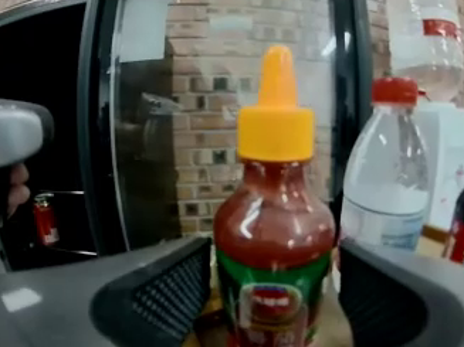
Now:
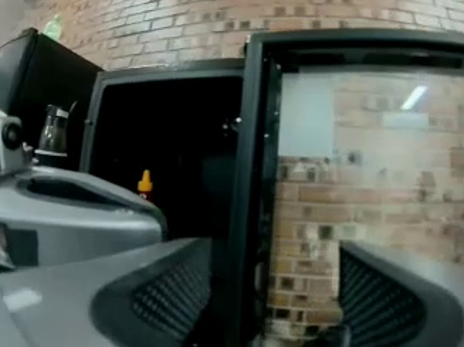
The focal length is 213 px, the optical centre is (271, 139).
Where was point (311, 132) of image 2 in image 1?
[144, 38]
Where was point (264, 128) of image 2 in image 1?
[102, 37]
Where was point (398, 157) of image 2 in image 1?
[220, 54]
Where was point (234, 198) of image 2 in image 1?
[77, 98]
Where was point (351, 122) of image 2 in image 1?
[178, 26]
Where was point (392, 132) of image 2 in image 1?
[215, 32]
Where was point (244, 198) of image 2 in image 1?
[84, 97]
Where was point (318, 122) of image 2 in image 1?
[150, 29]
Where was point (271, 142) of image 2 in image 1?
[110, 49]
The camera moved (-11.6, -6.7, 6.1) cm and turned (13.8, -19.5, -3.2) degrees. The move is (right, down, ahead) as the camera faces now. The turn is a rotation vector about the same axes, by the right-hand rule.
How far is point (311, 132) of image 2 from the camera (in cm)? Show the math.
In image 1: (144, 38)
Lens distortion: too large to triangulate
Estimated depth ≈ 25.4 cm
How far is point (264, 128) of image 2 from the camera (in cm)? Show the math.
In image 1: (102, 37)
Lens distortion: too large to triangulate
Estimated depth ≈ 24.6 cm
